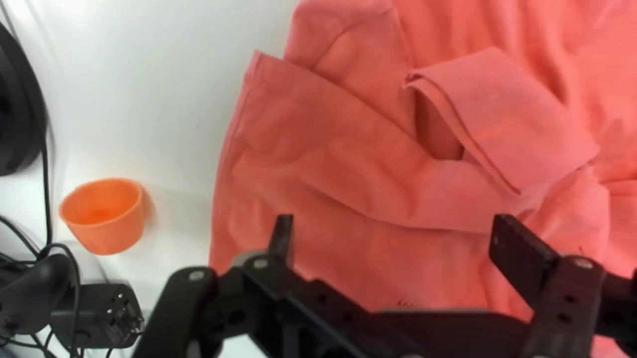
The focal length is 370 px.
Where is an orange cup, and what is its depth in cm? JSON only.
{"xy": [115, 231], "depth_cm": 28.3}
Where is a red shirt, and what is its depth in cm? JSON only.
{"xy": [339, 179], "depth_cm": 23.7}
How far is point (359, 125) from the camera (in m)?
0.233
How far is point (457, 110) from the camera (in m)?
0.189
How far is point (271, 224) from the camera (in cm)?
26.1
